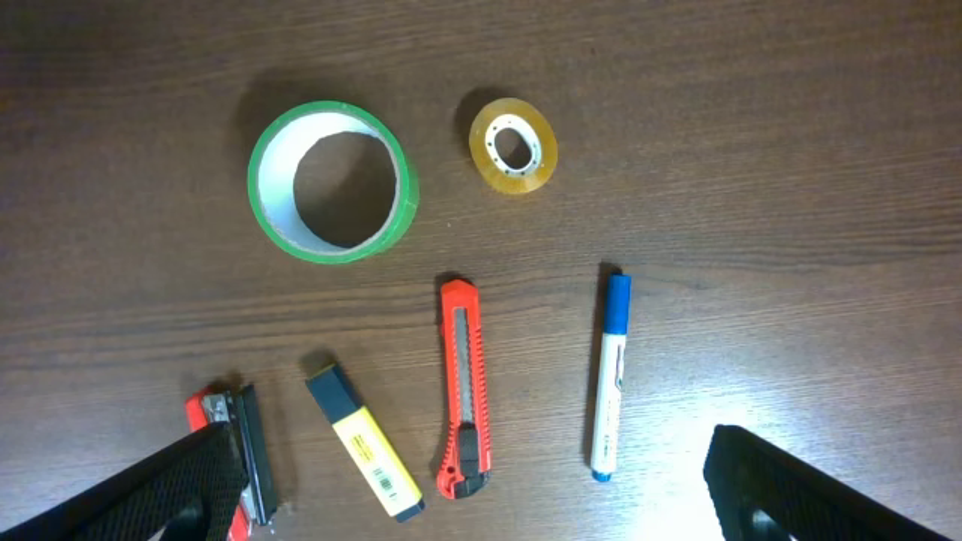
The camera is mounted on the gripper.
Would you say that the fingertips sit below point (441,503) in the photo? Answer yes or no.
No.
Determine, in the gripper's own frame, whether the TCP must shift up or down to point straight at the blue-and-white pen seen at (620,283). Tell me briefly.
It's down in the gripper's frame.
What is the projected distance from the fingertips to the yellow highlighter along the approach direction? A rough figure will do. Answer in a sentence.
In the gripper's forward direction, the gap from the tips to the yellow highlighter measures 17 centimeters.
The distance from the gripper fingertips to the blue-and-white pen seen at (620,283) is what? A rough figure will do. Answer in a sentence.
The blue-and-white pen is located 24 centimeters from the end effector's fingertips.
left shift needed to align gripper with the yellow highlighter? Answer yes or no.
Yes.
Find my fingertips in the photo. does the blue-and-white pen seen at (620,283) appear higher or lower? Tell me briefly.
The blue-and-white pen seen at (620,283) is higher in the photo.
